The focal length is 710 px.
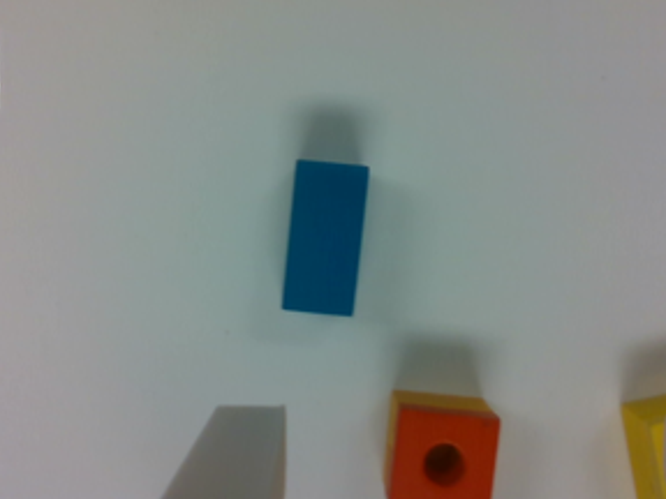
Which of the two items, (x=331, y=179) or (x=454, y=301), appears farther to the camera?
(x=454, y=301)

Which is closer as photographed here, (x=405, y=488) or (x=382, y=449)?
(x=405, y=488)

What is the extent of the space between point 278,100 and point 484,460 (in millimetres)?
170

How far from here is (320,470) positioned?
311 mm

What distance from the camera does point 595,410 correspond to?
1.024ft

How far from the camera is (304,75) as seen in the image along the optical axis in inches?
11.89

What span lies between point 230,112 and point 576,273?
0.540 feet

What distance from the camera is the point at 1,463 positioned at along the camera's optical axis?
30.8 centimetres

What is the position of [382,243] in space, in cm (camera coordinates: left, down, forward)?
(-2.2, -0.3, 30.7)

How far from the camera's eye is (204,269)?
306 millimetres

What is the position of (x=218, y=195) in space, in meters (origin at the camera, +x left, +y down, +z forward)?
(0.049, -0.023, 0.304)

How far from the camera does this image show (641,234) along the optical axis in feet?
1.01

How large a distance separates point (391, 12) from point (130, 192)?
0.14 m

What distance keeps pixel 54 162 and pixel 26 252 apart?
40mm

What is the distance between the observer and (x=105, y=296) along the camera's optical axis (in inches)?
12.02

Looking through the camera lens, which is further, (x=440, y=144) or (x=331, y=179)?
(x=440, y=144)

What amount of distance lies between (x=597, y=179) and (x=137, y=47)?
0.669ft

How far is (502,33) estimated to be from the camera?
0.993 feet

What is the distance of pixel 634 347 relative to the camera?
1.020 ft

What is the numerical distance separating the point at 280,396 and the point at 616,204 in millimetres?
166

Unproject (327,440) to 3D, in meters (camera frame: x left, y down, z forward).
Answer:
(0.003, 0.083, 0.311)
